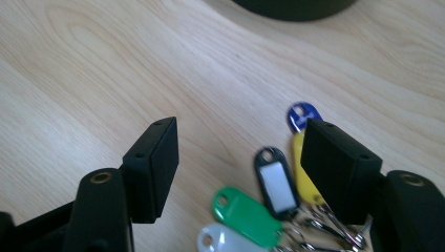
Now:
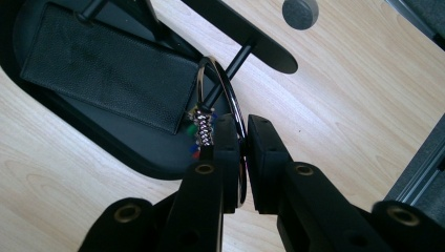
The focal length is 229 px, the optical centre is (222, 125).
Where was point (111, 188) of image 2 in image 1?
[186, 37]
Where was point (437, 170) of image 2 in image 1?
out of view
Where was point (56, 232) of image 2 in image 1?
[79, 106]
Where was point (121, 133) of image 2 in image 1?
out of view
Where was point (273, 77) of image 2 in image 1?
out of view
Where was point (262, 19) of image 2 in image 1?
out of view
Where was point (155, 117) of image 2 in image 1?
out of view
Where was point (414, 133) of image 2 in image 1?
out of view
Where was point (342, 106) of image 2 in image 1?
out of view
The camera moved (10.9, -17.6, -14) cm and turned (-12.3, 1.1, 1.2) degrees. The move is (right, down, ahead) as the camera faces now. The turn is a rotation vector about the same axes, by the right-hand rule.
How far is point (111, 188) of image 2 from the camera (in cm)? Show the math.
Match in image 1: (186, 37)
Lens distortion: small
Corrected for the turn = (186, 37) rotated by (12.3, -1.1, -1.2) degrees = (174, -25)
Shift in y = -25 - 188 = -213 px
Pixels from centre = -25 - 125 = -150 px
Depth = (focal length * move down - pixels from centre * move ahead) / shift = (229 * (-17.6) - (-150) * (-14)) / (-213) = (-4030.4 - 2100) / (-213) = -6130.4 / (-213) = 28.8 cm
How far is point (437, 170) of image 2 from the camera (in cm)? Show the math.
Match in image 1: out of view, so can't triangulate
Depth: about 112.8 cm
